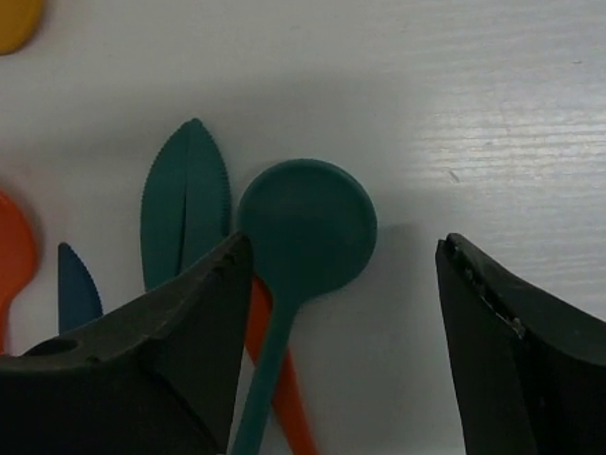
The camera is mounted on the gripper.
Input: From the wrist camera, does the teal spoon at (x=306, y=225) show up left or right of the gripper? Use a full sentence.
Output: Relative to my fingers, the teal spoon at (x=306, y=225) is on my left.
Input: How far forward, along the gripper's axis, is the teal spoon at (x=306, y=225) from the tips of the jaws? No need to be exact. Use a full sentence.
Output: Moving straight along its axis, the tool tip reaches the level of the teal spoon at (x=306, y=225) after 1 centimeter.
